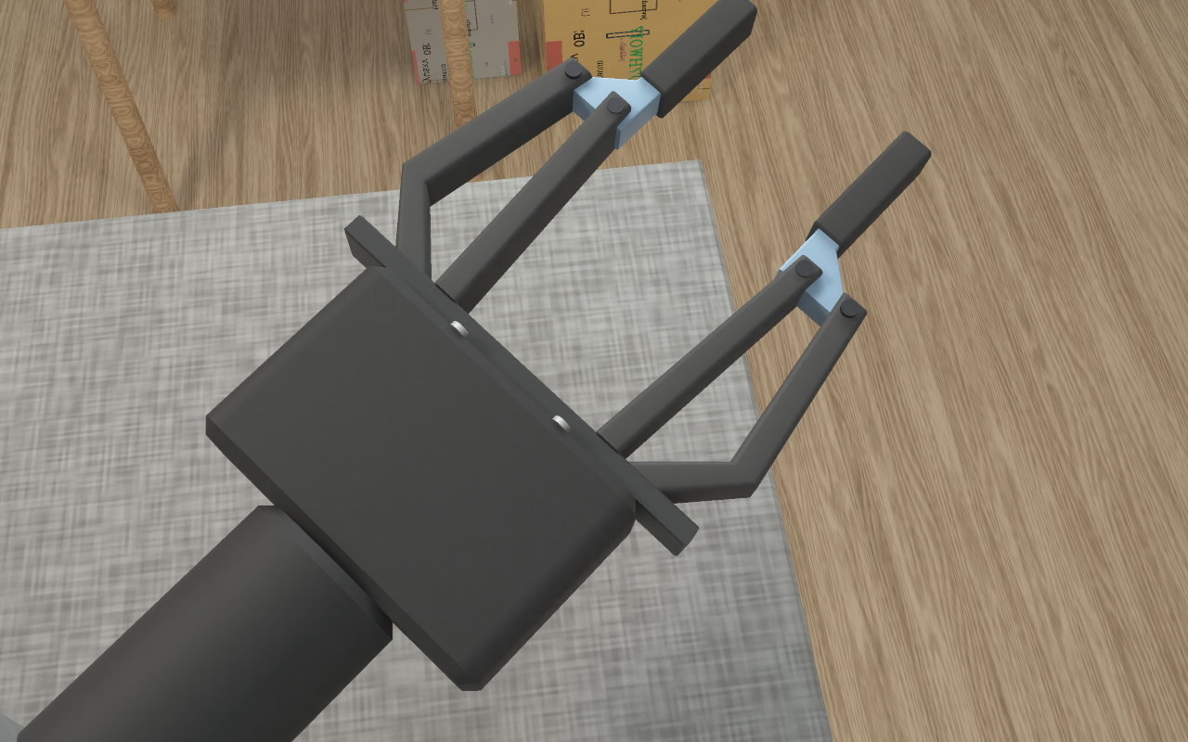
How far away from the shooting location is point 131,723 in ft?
0.933

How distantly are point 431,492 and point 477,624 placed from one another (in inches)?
1.27

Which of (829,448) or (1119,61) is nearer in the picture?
(829,448)

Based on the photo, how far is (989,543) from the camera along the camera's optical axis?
1.427m

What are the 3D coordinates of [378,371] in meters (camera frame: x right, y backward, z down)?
(-0.051, -0.317, 0.000)

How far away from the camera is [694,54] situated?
356mm

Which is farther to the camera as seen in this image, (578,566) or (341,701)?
(341,701)

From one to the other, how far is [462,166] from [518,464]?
83 millimetres

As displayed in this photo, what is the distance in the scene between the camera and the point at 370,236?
33.5 centimetres

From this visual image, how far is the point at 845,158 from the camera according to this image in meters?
1.726

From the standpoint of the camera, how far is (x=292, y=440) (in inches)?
12.25

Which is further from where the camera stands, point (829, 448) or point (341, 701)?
point (829, 448)

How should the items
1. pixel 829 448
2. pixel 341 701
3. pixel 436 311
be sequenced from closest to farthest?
pixel 436 311
pixel 341 701
pixel 829 448

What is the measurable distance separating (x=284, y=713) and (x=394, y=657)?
123 mm

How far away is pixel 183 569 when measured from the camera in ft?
1.428

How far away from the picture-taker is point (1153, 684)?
1342mm

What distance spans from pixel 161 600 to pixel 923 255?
4.718 feet

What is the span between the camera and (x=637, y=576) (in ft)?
1.420

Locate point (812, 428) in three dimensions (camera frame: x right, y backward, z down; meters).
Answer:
(0.244, -1.506, 0.065)

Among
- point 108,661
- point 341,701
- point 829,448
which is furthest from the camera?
point 829,448

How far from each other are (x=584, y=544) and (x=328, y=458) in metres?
0.062

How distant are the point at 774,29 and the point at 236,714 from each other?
1.691 meters

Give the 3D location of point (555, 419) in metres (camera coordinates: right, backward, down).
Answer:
(-0.009, -0.317, 0.011)
